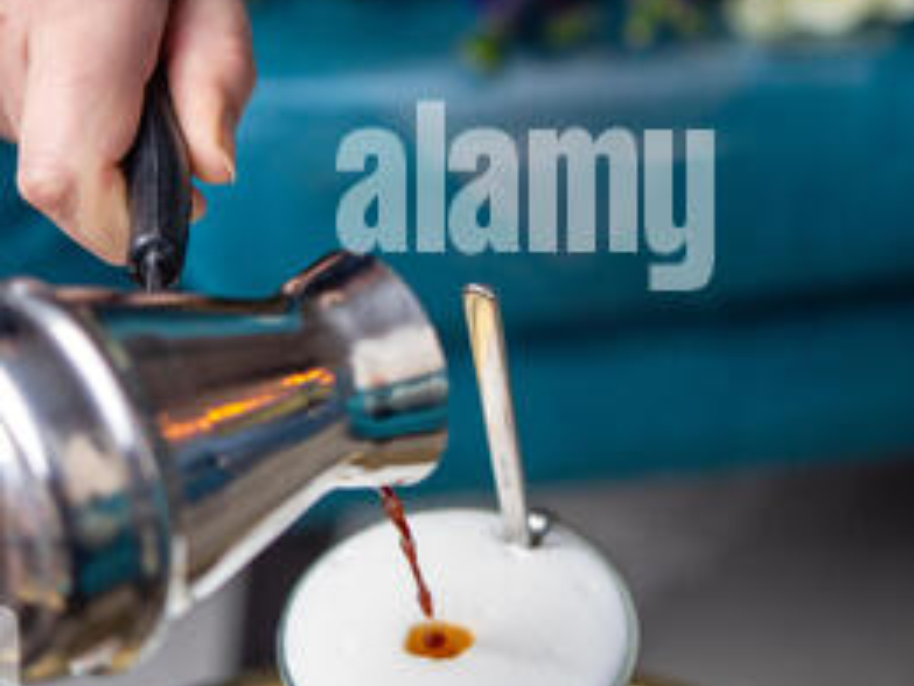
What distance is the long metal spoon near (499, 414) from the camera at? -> Roughly 51.3 cm.
